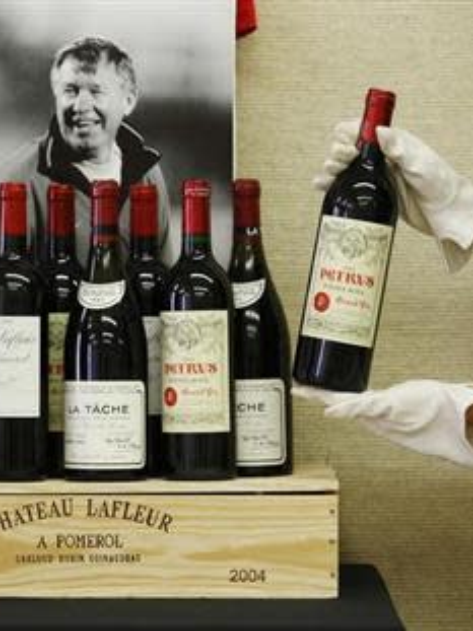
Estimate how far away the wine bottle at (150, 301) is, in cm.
183.3
